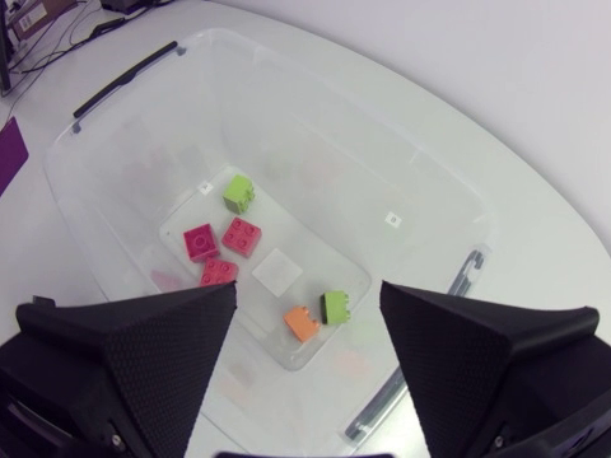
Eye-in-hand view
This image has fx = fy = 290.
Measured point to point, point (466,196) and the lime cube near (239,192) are 22.6 cm apart.
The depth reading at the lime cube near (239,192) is 30.5 cm.
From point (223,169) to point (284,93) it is 17.4 cm.
